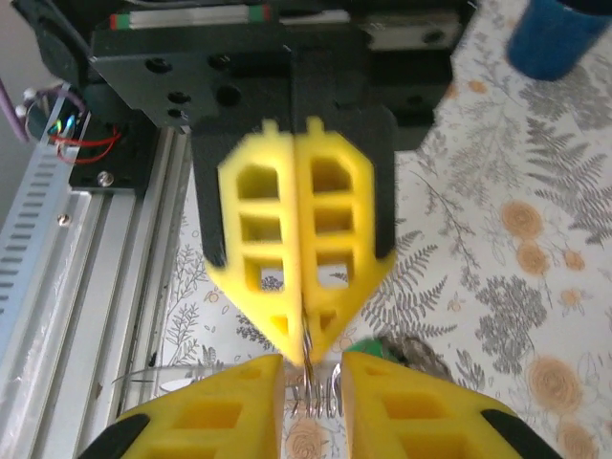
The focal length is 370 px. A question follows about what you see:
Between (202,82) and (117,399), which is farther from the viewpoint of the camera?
(117,399)

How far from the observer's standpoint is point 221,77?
100 millimetres

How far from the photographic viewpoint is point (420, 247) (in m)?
0.338

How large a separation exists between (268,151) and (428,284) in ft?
0.869

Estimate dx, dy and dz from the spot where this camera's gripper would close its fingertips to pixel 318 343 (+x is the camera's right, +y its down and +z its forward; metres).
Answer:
(0.002, -0.005, 0.008)

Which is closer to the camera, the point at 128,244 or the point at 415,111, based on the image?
the point at 415,111

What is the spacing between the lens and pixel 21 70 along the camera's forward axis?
0.412 meters

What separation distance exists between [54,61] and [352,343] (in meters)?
0.321

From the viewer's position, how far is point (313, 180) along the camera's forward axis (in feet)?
0.320

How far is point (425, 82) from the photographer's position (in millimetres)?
117

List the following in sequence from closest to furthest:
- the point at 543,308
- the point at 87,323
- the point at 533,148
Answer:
the point at 87,323
the point at 543,308
the point at 533,148

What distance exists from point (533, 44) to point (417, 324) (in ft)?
1.137

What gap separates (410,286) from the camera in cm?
32.1

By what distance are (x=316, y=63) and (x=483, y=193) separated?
323 mm

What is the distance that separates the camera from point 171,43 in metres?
0.093

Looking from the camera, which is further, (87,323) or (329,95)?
(87,323)

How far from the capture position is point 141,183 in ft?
1.128

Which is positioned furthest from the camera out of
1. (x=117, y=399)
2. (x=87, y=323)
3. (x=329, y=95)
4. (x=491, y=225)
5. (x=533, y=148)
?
(x=533, y=148)

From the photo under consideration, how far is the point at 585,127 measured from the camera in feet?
1.357

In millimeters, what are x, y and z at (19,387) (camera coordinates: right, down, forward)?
(-213, 117, 272)

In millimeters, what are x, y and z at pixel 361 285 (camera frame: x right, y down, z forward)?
(14, 15, 100)

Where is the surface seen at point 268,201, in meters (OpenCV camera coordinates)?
(-0.010, -0.007, 0.096)

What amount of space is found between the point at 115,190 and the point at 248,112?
0.969 feet

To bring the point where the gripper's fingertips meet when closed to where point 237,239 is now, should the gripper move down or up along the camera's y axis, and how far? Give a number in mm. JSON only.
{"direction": "up", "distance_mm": 33}

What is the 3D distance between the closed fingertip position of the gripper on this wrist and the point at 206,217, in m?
0.048

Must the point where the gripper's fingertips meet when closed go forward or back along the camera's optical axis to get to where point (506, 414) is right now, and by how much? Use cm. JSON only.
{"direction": "back", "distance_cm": 3.2}

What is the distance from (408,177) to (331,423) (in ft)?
0.766
